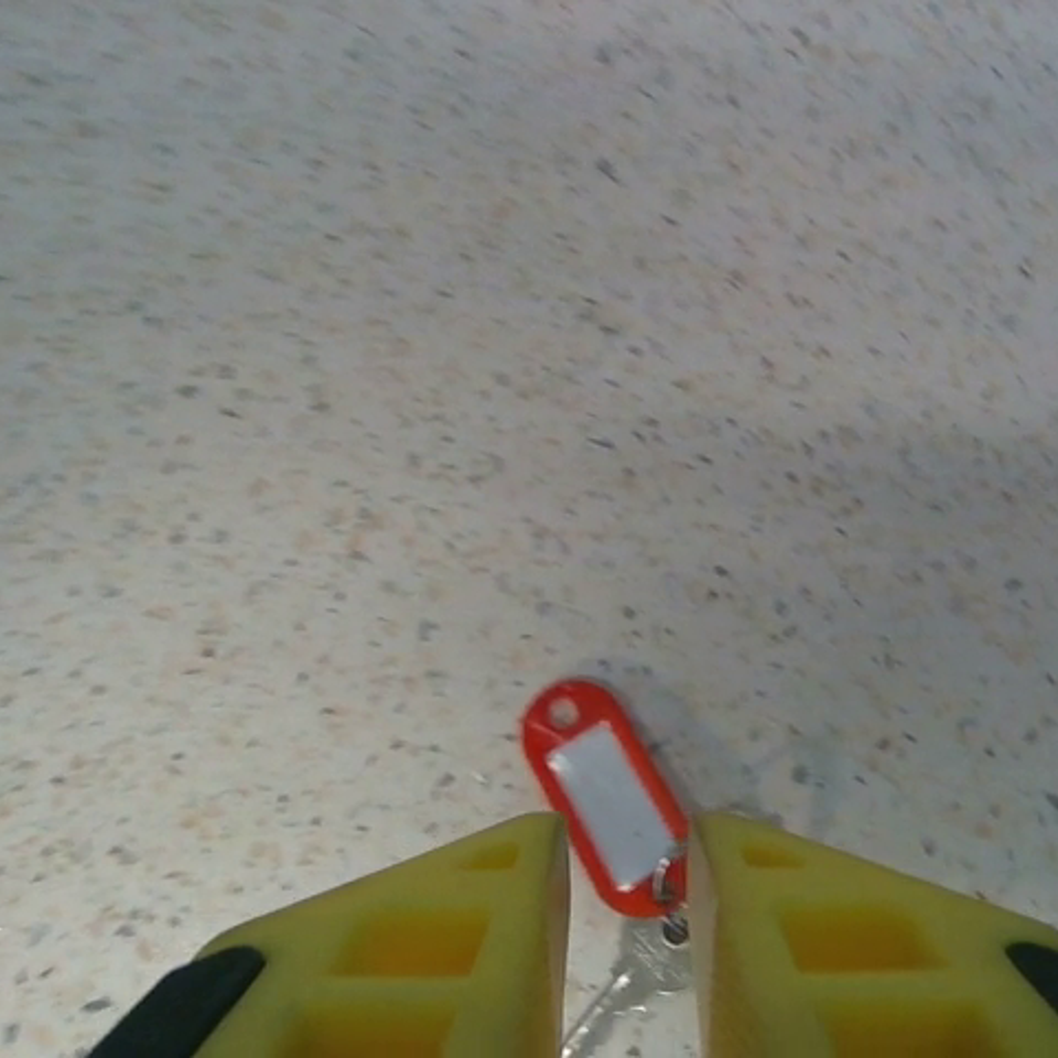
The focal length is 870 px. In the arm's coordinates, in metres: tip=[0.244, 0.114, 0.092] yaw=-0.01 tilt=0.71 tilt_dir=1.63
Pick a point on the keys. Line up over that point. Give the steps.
Keys: at (609, 799)
Spot straight below the gripper: (649, 810)
Offset right in the image ~ -0.008 m
Offset up in the image ~ 0.003 m
Image right, in the arm's axes = (cos(yaw), sin(yaw)) = (cos(-0.01), sin(-0.01)) = (1.000, -0.010)
Image up, in the arm's axes = (-sin(yaw), cos(yaw)) = (0.010, 1.000)
Move = offset right * image right + offset up * image up = -0.008 * (1.000, -0.010) + 0.003 * (0.010, 1.000) = (-0.008, 0.003) m
Goal = tip + move = (0.244, 0.114) + (-0.008, 0.003) = (0.236, 0.117) m
Distance to move = sqrt((-0.008)**2 + 0.003**2) = 0.009 m
Already lined up (within 0.02 m)? 0.009 < 0.02, so yes
